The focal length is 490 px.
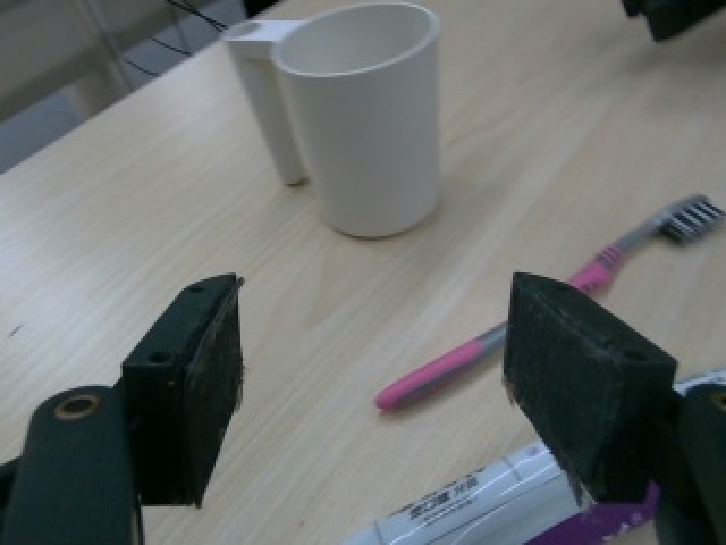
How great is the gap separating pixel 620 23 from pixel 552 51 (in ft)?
0.199

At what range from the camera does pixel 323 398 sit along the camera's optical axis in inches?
8.17

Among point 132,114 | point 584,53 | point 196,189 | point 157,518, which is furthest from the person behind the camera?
point 132,114

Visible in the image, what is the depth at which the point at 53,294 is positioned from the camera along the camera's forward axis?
0.284 metres

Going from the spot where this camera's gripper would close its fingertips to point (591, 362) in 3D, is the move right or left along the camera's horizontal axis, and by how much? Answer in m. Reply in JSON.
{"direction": "right", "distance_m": 0.031}

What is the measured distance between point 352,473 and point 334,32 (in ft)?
0.685

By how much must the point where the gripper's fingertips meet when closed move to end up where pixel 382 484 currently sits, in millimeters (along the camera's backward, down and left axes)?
(-66, 70, -4)

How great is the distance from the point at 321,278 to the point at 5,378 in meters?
0.172

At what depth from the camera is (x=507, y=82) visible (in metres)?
0.357

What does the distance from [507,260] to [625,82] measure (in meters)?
0.180

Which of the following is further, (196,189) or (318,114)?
(196,189)

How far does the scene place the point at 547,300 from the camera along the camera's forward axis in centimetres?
8.9

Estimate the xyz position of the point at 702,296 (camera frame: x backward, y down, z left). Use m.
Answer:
(-0.213, 0.010, -0.141)

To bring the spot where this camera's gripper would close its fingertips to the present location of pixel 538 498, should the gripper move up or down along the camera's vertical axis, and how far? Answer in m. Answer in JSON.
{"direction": "down", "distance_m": 0.056}

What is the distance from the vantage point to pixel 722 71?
1.051 ft

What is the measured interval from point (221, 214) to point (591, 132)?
0.231 m

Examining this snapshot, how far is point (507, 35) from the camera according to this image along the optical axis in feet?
1.339

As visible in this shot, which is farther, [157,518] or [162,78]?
[162,78]

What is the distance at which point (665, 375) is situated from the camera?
0.227 feet

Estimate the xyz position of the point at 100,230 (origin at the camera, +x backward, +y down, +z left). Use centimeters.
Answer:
(-32.0, -2.8, 17.6)

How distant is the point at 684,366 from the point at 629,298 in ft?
0.117

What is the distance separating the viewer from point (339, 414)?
202mm

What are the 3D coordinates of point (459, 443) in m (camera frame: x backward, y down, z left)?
(-0.186, 0.064, -0.036)

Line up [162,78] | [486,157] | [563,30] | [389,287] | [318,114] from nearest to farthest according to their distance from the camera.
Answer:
[318,114]
[389,287]
[486,157]
[563,30]
[162,78]

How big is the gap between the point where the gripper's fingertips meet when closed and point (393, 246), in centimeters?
15.1

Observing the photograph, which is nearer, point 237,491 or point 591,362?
point 591,362

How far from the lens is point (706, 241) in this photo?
0.232 m
